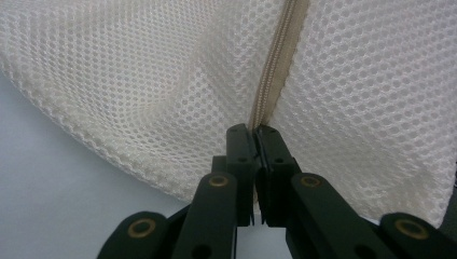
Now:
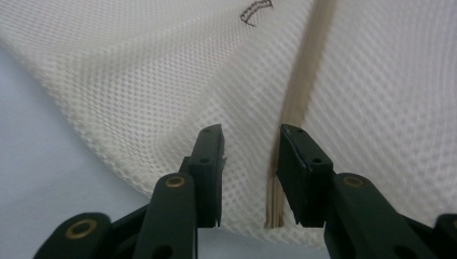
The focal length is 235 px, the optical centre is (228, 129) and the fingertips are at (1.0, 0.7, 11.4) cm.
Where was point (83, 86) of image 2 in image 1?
[37, 52]
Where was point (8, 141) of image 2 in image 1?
out of view
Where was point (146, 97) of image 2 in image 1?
[115, 65]
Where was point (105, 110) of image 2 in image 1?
[72, 82]
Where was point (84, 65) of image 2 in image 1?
[35, 27]
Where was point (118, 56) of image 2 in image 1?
[78, 18]
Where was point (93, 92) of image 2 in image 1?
[50, 59]
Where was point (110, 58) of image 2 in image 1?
[68, 20]
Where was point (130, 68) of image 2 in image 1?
[95, 32]
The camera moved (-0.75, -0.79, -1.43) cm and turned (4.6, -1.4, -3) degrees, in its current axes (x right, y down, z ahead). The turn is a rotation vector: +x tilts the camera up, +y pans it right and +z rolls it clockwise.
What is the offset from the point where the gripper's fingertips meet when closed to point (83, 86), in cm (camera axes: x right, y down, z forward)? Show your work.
Match in image 1: (37, 52)
Lens distortion: small
With the camera's turn undone = (37, 52) rotated by (-4.6, 1.4, 3) degrees = (54, 64)
Disparity in x = 54 - 83 = -29 px
Pixels from centre = 54 - 228 = -174 px
Depth = (focal length * move right - pixels from centre * move ahead) / disparity = (235 * (-0.75) - (-174) * (-1.43)) / (-29) = (-176.25 - 248.82) / (-29) = -425.07 / (-29) = 14.7 cm
Right of the camera = (x - centre x) * depth / focal length = (83 - 228) * 14.7 / 235 = -9.1 cm
Down from the camera = (y - centre y) * depth / focal length = (86 - 129) * 14.7 / 235 = -2.7 cm
From the fingertips = (right, down, depth) - fingertips = (-9.1, -2.7, 14.7) - (1.0, 0.7, 11.4) = (-10.1, -3.4, 3.3) cm
Would the fingertips close on that exact spot? no
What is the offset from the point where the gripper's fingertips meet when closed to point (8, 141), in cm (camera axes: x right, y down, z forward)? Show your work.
Match in image 1: out of view, so can't triangulate
Estimated depth ~ 13.4 cm
Right of the camera ~ -12.7 cm
Down from the camera ~ 0.7 cm
From the fingertips = (right, down, depth) - fingertips = (-12.7, 0.7, 13.4) - (1.0, 0.7, 11.4) = (-13.7, 0.0, 2.0) cm
Would the fingertips close on that exact spot? no
